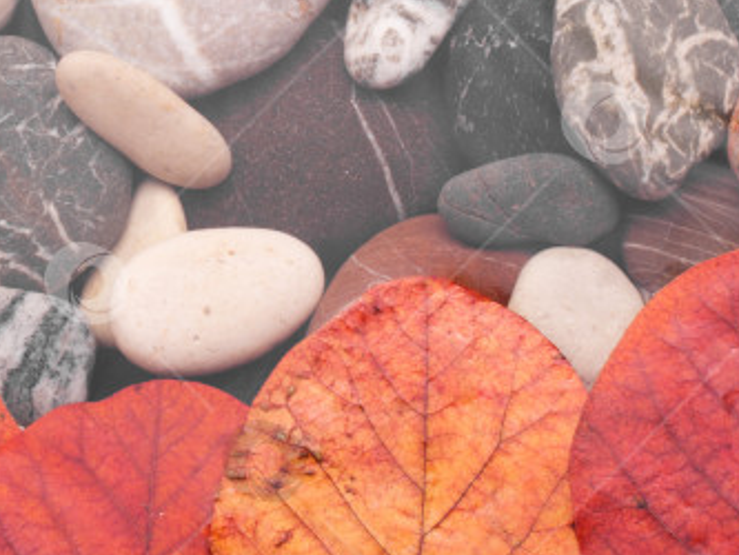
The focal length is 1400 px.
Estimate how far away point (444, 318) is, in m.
0.150
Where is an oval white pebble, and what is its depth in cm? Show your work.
Pixel: (214, 298)
Edges: (114, 327), (322, 269)
Size in pixels = √((322 − 114)² + (327 − 269)²) = 216 px
Physical size ≈ 2.8 cm
Distance from the camera = focal length × physical size ÷ size in pixels = 1400 × 2.8 ÷ 216 = 18.1 cm
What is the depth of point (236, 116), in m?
0.196
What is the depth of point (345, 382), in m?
0.150
